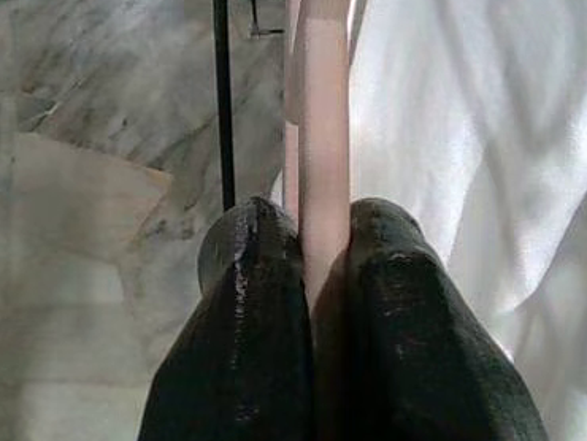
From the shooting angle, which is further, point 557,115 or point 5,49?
point 5,49

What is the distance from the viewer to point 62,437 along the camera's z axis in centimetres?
80.1

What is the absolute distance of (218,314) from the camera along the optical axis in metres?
0.067

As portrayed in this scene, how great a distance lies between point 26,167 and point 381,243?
110.3 centimetres

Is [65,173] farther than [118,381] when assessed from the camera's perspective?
Yes

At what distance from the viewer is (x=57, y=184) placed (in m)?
1.050

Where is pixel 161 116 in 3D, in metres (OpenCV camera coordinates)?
(-0.244, -0.190, 1.158)

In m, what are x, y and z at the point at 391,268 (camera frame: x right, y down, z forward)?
(0.011, 0.005, 0.072)

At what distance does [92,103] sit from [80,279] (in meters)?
0.398

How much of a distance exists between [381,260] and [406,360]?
0.014 metres

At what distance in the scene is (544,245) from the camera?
0.356m

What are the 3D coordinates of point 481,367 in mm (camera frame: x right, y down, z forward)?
(18, 14, 63)

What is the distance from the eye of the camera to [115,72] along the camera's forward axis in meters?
1.241

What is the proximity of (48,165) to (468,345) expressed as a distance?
1.107 metres

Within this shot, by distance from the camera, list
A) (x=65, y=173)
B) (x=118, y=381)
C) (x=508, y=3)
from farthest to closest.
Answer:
(x=65, y=173)
(x=118, y=381)
(x=508, y=3)

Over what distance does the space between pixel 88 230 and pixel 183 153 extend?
8.50 inches

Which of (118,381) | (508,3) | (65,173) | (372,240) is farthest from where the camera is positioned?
(65,173)

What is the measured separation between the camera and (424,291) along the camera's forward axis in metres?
0.069

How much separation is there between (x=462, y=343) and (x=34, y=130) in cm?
118.3

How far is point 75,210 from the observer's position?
1015 mm

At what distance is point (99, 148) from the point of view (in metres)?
1.105

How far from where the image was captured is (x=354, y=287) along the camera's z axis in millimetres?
75

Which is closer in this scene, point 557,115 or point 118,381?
point 557,115
